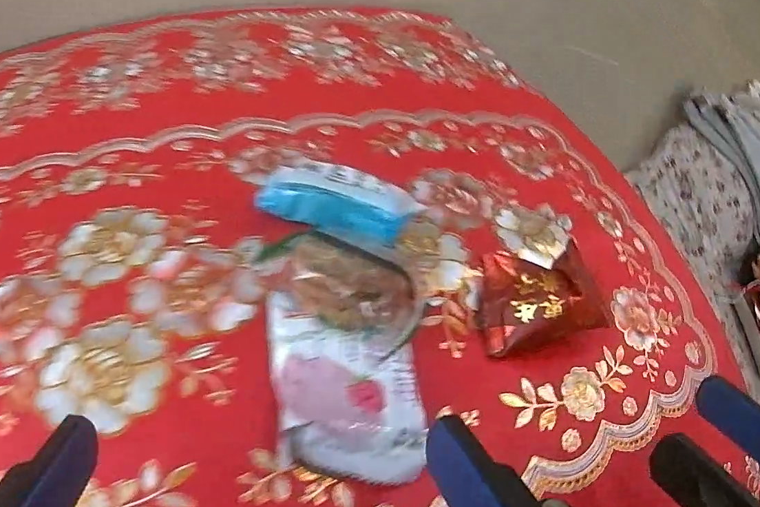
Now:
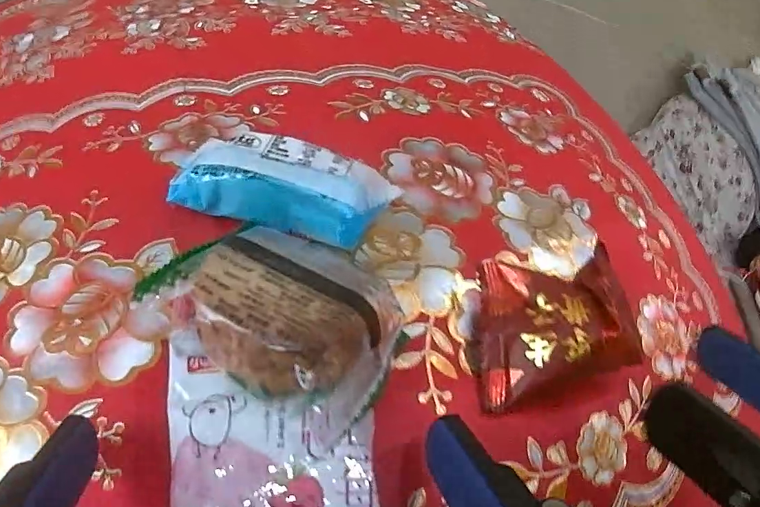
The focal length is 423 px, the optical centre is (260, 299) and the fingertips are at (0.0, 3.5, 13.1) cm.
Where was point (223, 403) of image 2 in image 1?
[314, 336]
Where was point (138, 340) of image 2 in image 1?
[239, 303]
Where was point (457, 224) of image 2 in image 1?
[465, 231]
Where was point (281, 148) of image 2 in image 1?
[338, 173]
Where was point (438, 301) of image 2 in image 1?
[452, 283]
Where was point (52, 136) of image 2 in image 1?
[147, 156]
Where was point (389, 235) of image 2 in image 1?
[415, 238]
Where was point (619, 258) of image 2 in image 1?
[594, 258]
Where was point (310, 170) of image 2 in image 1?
[361, 189]
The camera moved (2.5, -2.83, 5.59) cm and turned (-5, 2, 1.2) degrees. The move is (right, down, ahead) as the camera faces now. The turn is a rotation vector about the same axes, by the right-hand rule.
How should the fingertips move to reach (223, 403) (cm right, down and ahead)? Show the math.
Same point in image 1: (314, 336)
Lens distortion: small
Corrected for the turn = (314, 336) rotated by (5, -2, -1.2) degrees = (299, 298)
Parallax in y = 298 − 403 = -105 px
Pixels from centre = 298 − 299 = -1 px
Depth = (focal length × move down − pixels from centre × move ahead) ÷ parallax = (423 × (-2.83) − (-1) × 5.59) ÷ (-105) = (-1197.09 − (-5.59)) ÷ (-105) = -1191.5 ÷ (-105) = 11.3 cm
Right of the camera = (x − centre x) × depth ÷ focal length = (223 − 260) × 11.3 ÷ 423 = -1.0 cm
Down from the camera = (y − centre y) × depth ÷ focal length = (403 − 299) × 11.3 ÷ 423 = 2.8 cm
From the fingertips = (right, down, depth) − fingertips = (-1.0, 2.8, 11.3) − (0.0, 3.5, 13.1) = (-1.0, -0.7, -1.8) cm
Is that point where the fingertips would close? maybe
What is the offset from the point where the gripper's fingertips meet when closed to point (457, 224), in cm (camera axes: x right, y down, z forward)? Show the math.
Same point in image 1: (465, 231)
Lens distortion: large, but it has little effect on this depth
Corrected for the turn = (465, 231) rotated by (5, -2, -1.2) degrees = (449, 190)
Parallax in y = 190 − 224 = -34 px
Pixels from centre = 190 − 299 = -109 px
Depth = (focal length × move down − pixels from centre × move ahead) ÷ parallax = (423 × (-2.83) − (-109) × 5.59) ÷ (-34) = (-1197.09 − (-609.31)) ÷ (-34) = -587.78 ÷ (-34) = 17.3 cm
Right of the camera ≈ 8.8 cm
Down from the camera ≈ -3.4 cm
From the fingertips = (right, down, depth) − fingertips = (8.8, -3.4, 17.3) − (0.0, 3.5, 13.1) = (8.8, -6.9, 4.2) cm
Is that point where the fingertips would close? no
